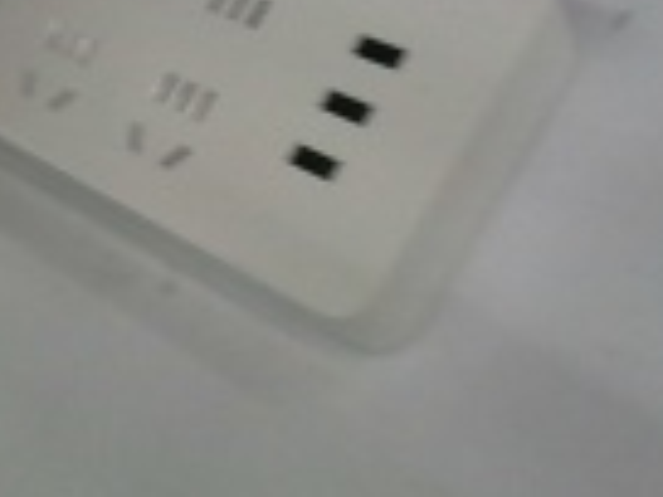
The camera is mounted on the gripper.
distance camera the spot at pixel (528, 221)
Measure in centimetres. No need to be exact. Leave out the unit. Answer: 25
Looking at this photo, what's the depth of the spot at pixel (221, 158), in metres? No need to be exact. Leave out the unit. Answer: 0.25
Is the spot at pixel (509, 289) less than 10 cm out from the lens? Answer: no
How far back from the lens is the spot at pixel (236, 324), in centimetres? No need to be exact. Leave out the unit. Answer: 27
